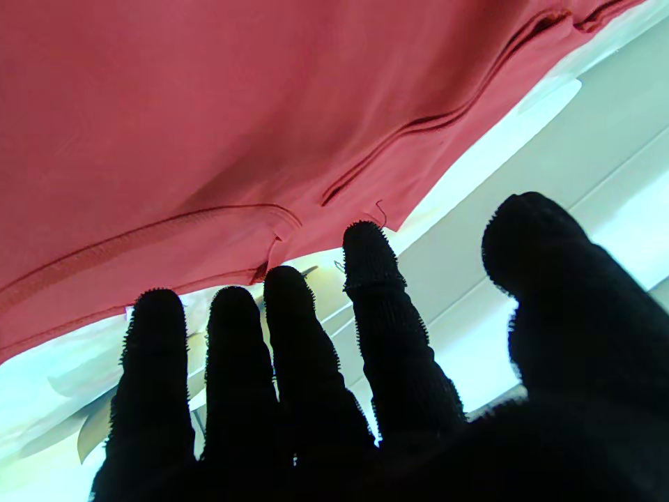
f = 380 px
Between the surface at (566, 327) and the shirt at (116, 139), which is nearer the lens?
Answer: The surface at (566, 327).
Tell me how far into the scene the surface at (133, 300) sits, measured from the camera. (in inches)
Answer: I'd estimate 8.4 in.
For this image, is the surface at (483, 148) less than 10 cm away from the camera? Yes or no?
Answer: No
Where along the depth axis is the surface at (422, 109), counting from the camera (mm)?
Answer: Close to 195 mm.
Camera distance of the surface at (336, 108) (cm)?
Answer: Estimated at 15.4 cm.
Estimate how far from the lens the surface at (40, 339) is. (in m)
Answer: The camera is 0.190 m from the surface at (40, 339).
